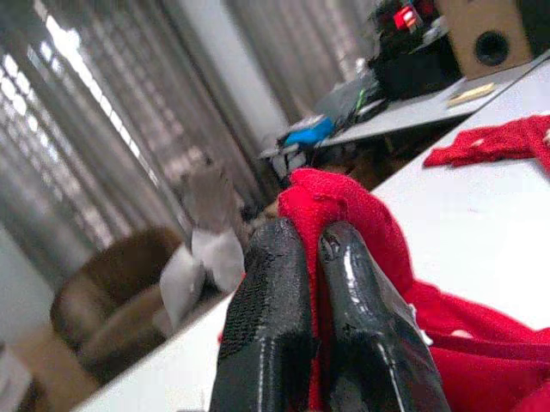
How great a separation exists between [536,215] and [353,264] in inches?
18.66

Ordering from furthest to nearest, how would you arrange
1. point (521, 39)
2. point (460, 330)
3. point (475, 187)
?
point (521, 39) → point (475, 187) → point (460, 330)

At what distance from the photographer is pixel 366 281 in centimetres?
6.7

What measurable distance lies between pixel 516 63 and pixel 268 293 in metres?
1.316

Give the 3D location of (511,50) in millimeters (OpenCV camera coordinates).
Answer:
(708, -473, 1053)

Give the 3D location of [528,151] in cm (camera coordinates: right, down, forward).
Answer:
(39.9, -8.7, 55.2)

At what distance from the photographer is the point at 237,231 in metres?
1.381

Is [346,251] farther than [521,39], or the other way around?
[521,39]

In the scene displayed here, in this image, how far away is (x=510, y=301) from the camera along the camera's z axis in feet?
1.123

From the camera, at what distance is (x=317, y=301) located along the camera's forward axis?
0.241ft

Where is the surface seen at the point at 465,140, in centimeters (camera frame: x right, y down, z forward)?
(38.1, -13.4, 70.8)

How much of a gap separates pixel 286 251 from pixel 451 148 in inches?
29.35

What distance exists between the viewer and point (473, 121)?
33.17 inches

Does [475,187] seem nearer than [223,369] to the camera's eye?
No

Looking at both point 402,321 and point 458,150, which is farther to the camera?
point 458,150

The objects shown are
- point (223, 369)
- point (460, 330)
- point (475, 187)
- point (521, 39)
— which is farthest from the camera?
point (521, 39)

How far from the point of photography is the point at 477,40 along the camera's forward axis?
1.123 m

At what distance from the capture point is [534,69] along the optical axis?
94.4 cm

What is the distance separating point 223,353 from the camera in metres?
0.061

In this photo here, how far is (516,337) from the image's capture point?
0.266m

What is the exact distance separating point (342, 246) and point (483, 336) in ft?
0.910

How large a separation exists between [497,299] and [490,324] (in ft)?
0.272

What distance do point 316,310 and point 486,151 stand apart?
2.164ft
